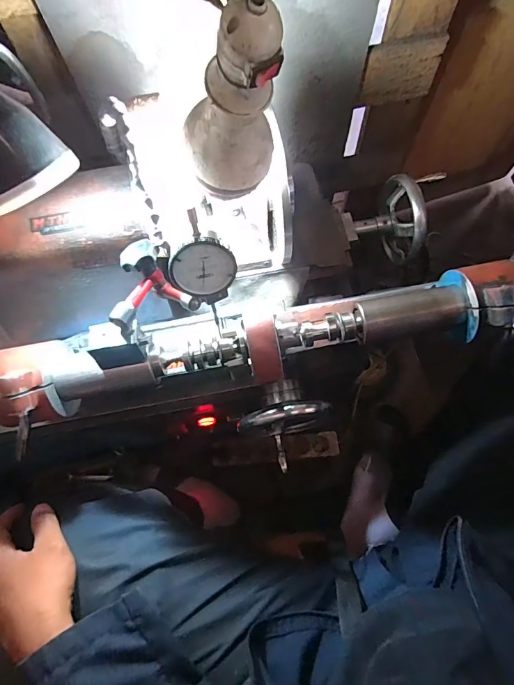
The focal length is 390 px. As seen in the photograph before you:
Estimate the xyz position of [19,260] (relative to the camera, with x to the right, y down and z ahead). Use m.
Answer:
(-0.285, -0.098, 0.465)

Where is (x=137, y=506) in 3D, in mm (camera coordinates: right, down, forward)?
(-146, 200, 475)

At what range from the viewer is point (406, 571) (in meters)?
0.436

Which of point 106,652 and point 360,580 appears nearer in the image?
point 106,652

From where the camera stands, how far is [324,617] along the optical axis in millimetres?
408

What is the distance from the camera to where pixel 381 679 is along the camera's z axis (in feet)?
0.944

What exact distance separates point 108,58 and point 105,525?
2.026 feet

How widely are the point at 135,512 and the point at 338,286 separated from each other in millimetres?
421

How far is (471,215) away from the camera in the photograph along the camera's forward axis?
1318mm

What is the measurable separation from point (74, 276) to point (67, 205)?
0.113 metres

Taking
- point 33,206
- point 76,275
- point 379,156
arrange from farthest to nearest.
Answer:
point 379,156
point 76,275
point 33,206

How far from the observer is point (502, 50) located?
0.869m

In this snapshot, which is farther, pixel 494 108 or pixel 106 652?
pixel 494 108

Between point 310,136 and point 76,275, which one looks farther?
point 310,136

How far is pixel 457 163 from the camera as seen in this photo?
1.192 m

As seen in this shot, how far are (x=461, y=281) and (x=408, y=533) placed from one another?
1.078 feet

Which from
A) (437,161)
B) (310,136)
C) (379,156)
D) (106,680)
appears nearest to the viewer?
(106,680)

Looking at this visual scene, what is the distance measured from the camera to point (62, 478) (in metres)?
0.881

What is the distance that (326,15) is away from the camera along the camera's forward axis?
54.0cm

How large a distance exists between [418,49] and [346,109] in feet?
0.445

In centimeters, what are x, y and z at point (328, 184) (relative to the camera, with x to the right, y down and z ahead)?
(15.0, -33.3, 81.6)

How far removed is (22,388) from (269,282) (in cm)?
34.1

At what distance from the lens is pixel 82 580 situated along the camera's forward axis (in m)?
0.390
